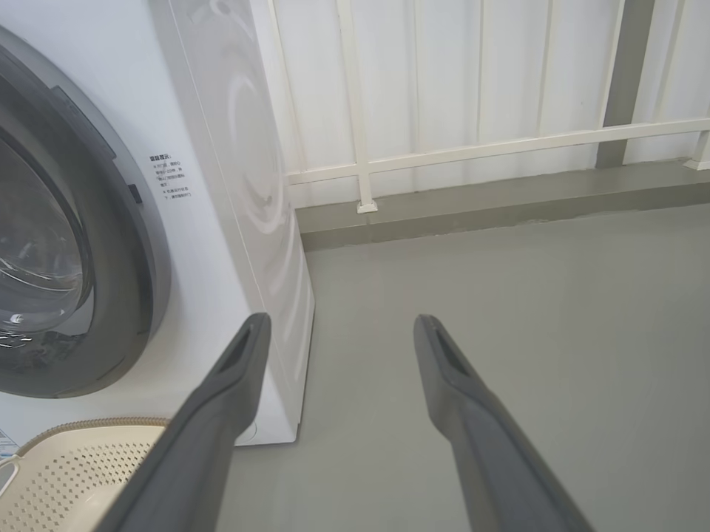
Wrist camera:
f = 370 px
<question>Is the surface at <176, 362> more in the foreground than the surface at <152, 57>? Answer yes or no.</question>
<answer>No</answer>
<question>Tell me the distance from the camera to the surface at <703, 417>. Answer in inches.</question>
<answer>Approx. 20.6 in</answer>
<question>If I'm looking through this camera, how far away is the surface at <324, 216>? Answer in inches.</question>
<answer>Approx. 47.1 in</answer>
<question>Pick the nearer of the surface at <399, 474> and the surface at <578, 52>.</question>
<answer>The surface at <399, 474></answer>
